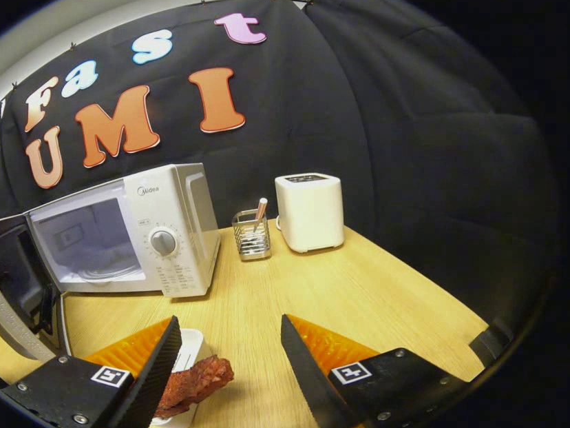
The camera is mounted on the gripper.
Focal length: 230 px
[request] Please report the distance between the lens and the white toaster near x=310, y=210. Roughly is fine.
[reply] I'd say 42 cm.
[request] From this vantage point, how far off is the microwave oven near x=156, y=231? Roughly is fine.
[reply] Close to 28 cm.
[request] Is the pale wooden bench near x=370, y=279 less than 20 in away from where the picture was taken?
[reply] Yes
